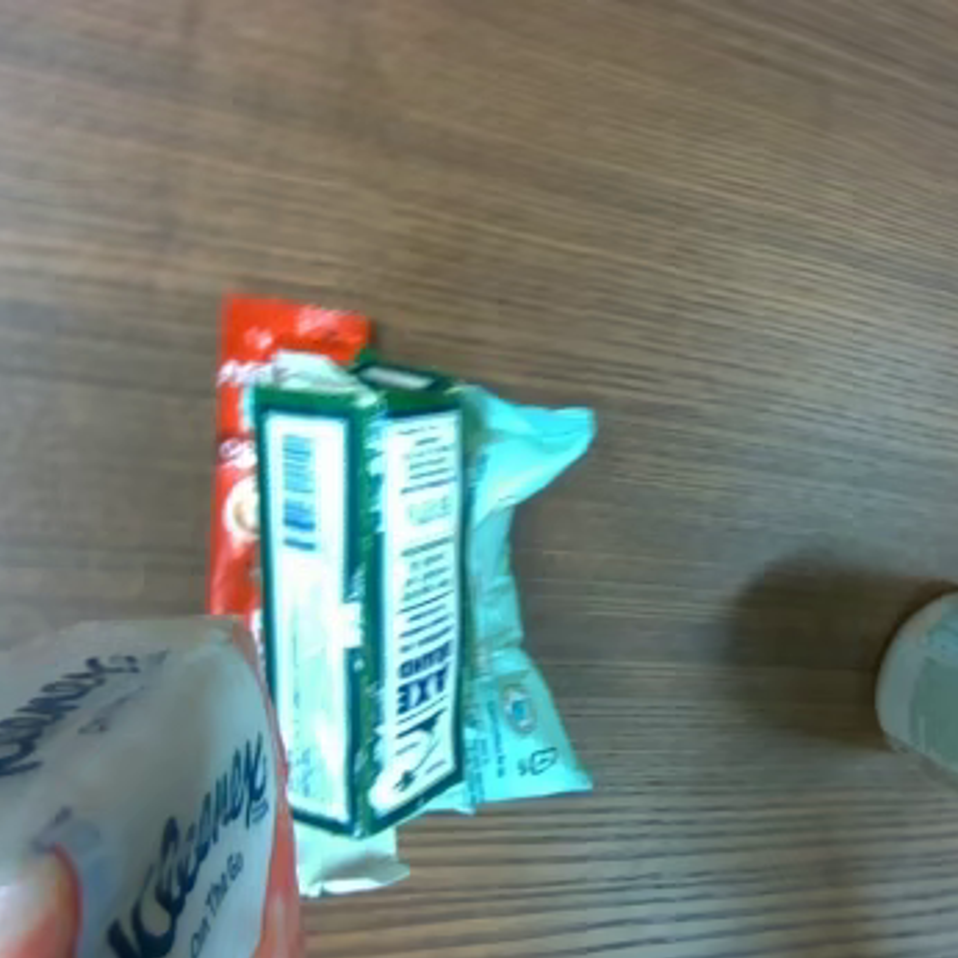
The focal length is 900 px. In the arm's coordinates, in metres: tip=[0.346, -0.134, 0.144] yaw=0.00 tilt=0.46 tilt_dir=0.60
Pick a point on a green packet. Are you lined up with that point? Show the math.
Green packet: at (355, 430)
Where the gripper would land: (407, 583)
Offset right in the image ≈ -0.009 m
Offset up in the image ≈ 0.031 m
Image right, in the arm's axes = (cos(yaw), sin(yaw)) = (cos(0.00), sin(0.00)) = (1.000, 0.000)
Image up, in the arm's axes = (-sin(yaw), cos(yaw)) = (0.000, 1.000)
Move = offset right × image right + offset up × image up = -0.009 × (1.000, 0.000) + 0.031 × (0.000, 1.000) = (-0.009, 0.031) m
Target = tip + move = (0.346, -0.134) + (-0.009, 0.031) = (0.337, -0.103) m
Length of the move = √((-0.009)² + 0.031²) = 0.032 m
Lined up (within 0.02 m)? 0.032 ≥ 0.02, so no
